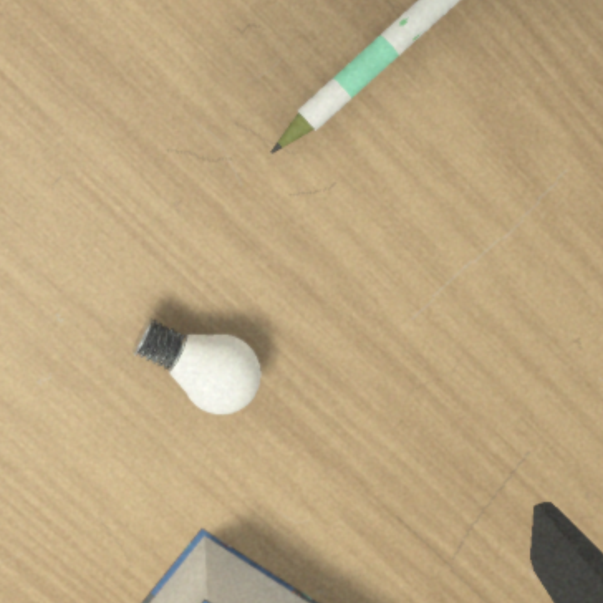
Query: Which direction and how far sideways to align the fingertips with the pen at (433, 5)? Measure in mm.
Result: 63 mm right
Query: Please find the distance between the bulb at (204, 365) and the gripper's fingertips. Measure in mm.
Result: 118 mm
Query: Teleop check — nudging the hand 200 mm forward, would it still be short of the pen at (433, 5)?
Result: No
